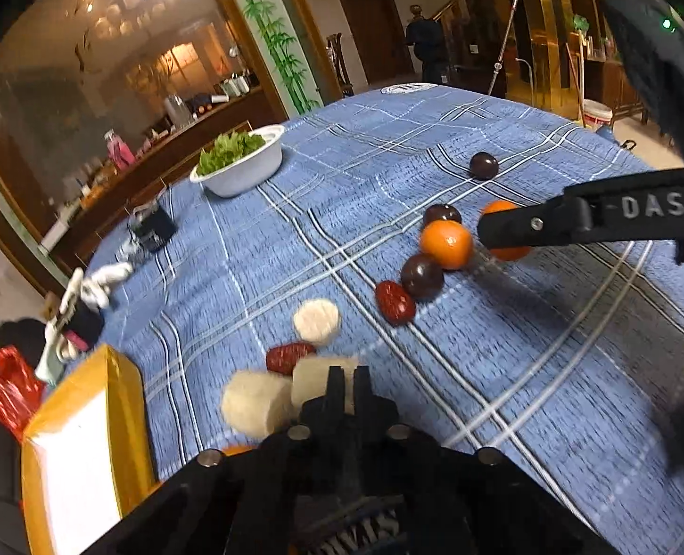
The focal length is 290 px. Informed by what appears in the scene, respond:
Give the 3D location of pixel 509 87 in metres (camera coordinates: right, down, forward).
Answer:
(1.212, -1.441, 1.540)

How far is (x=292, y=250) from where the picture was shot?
0.805ft

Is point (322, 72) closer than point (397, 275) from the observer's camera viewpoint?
No

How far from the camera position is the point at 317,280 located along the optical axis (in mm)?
212

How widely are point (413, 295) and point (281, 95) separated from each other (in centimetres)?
126.2

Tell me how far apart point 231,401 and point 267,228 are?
0.191m

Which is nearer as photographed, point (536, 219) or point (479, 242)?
point (536, 219)

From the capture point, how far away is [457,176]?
255 mm

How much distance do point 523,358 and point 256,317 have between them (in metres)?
0.177

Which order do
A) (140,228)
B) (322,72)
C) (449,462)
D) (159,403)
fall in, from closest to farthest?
1. (449,462)
2. (159,403)
3. (140,228)
4. (322,72)

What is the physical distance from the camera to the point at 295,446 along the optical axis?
71 millimetres

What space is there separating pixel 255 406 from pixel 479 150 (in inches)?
12.71

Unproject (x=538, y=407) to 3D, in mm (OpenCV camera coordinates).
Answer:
(96, 62, 107)

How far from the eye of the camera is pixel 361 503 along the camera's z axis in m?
0.105

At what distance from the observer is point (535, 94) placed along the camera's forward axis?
1360mm

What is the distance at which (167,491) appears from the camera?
4.7 centimetres

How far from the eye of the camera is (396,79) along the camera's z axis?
3.680m

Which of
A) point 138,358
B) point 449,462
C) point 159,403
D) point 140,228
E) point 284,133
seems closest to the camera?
point 449,462

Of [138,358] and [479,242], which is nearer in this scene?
[479,242]

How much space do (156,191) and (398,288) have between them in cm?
114.1

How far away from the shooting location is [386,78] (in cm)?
386.2

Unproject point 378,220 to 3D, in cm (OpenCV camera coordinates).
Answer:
(3.1, -4.9, 24.0)

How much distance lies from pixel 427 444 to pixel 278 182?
1.149ft
